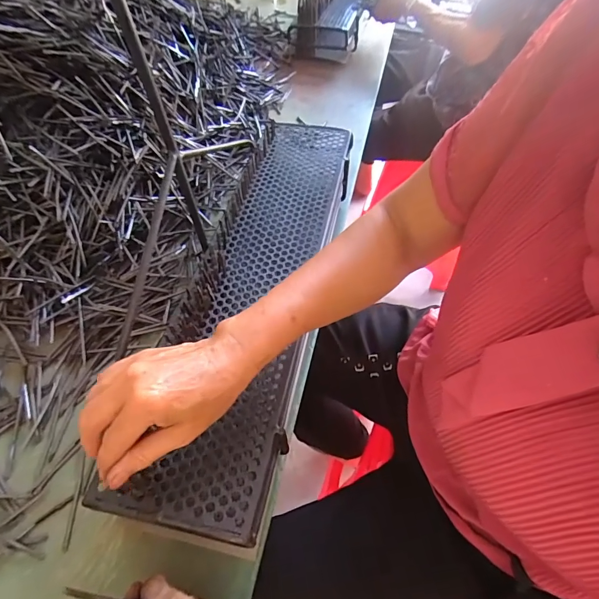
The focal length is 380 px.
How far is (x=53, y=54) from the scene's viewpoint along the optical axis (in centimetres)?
52.2

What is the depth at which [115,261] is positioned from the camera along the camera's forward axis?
0.564 metres

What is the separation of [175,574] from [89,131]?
573 mm

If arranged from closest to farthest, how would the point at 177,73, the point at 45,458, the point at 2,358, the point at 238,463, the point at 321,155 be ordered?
the point at 238,463 < the point at 45,458 < the point at 2,358 < the point at 321,155 < the point at 177,73

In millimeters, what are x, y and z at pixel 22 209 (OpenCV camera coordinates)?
(-385, -126, 525)

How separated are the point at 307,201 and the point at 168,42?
1.503 ft

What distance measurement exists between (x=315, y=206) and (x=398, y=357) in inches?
9.34

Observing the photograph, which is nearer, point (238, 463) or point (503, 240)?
point (503, 240)

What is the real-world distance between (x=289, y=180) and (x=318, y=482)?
75.4cm

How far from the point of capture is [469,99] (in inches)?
35.51

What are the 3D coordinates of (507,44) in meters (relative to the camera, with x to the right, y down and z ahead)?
(0.431, -0.528, 0.783)

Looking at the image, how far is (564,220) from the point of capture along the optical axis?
233 mm

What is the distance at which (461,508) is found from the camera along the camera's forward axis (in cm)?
37.9

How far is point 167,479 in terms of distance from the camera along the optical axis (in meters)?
0.326

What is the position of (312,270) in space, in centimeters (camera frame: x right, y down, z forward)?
(1.2, -2.7, 35.1)

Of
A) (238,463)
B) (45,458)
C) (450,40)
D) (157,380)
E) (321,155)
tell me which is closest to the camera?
(157,380)

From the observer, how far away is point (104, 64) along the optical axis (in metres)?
0.558

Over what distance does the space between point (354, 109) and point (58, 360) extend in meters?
0.792

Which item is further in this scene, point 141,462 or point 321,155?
point 321,155

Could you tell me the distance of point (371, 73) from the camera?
0.988 metres

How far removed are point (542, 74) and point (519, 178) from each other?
0.059 meters

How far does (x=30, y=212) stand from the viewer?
53.1 cm

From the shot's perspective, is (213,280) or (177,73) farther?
(177,73)
